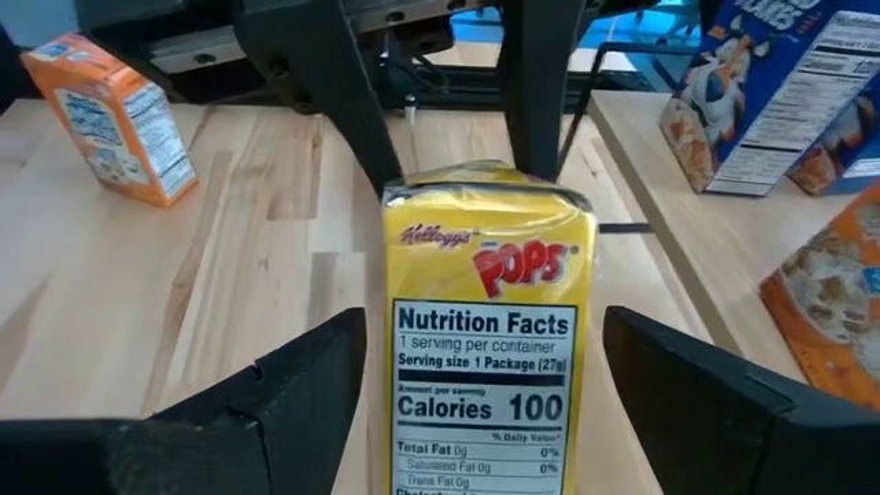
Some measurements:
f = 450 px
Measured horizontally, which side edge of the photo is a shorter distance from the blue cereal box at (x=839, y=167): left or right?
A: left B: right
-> B
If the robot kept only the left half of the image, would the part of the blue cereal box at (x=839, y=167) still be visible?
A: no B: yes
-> A
